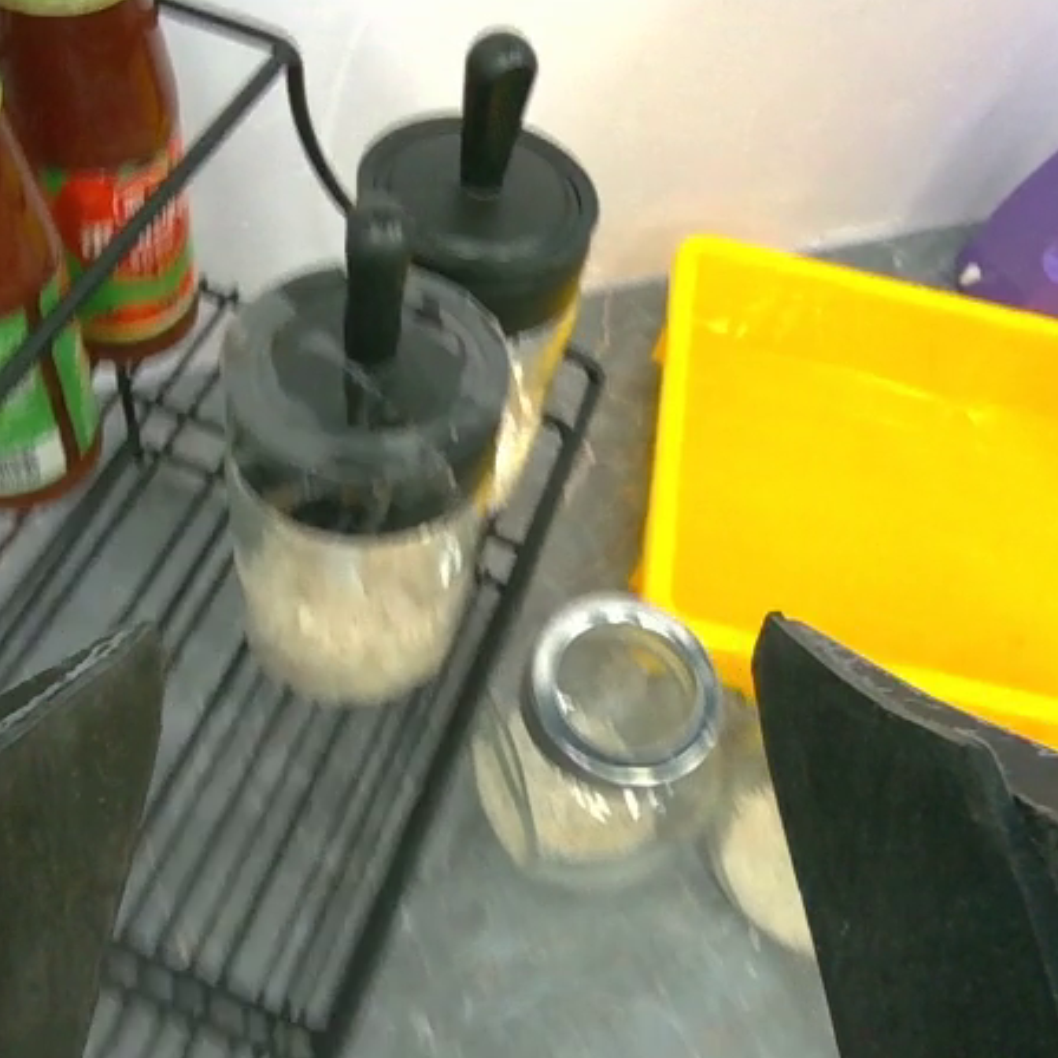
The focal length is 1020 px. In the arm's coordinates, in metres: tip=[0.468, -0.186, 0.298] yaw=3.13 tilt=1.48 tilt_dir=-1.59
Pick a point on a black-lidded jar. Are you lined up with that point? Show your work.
Black-lidded jar: at (497, 192)
Going straight down, the gripper lands at: (370, 999)
Offset right in the picture ≈ 0.012 m
Offset up in the picture ≈ 0.140 m
Picture right, in the arm's axes = (cos(yaw), sin(yaw)) = (cos(3.13), sin(3.13)) = (-1.000, 0.012)
Picture up, in the arm's axes = (-sin(yaw), cos(yaw)) = (-0.012, -1.000)
Move = offset right × picture right + offset up × picture up = 0.012 × (-1.000, 0.012) + 0.140 × (-0.012, -1.000) = (-0.014, -0.140) m
Goal = tip + move = (0.468, -0.186) + (-0.014, -0.140) = (0.454, -0.326) m
Length of the move = √((-0.014)² + (-0.140)²) = 0.141 m
Lined up (within 0.02 m)? 0.141 ≥ 0.02, so no
